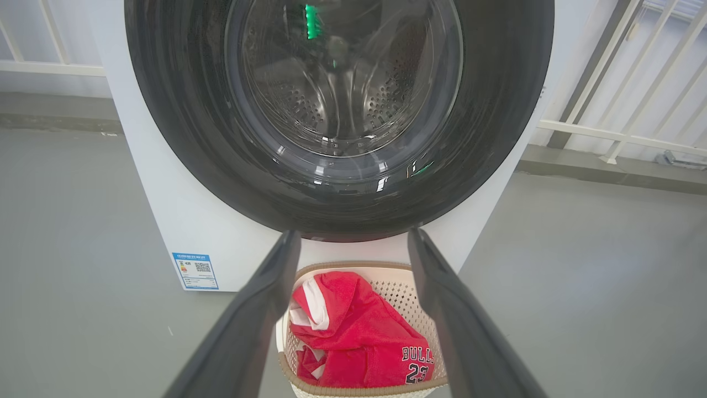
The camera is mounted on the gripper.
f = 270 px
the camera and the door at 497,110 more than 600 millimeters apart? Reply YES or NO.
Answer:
NO
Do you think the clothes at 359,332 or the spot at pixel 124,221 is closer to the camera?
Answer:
That would be the clothes at 359,332.
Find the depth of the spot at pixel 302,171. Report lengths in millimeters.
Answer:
I'd say 433 millimeters.
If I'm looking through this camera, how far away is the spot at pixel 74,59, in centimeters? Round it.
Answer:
Somewhere near 103 centimeters.
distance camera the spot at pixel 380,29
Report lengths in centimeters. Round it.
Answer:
The depth is 34 centimeters.
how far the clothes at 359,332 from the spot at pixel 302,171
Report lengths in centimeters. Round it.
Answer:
It comes to 30 centimeters.
